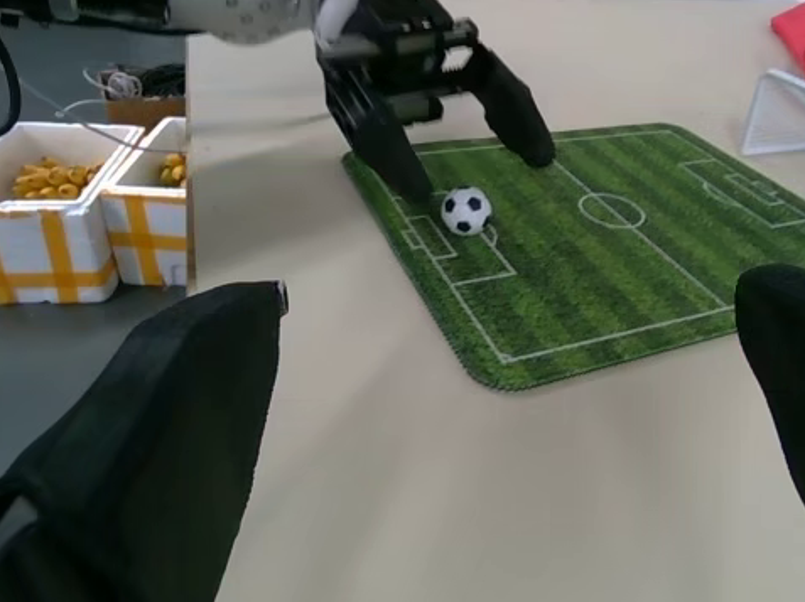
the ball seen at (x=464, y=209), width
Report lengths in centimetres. 2.4
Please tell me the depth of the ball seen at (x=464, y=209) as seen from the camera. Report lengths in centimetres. 31.1
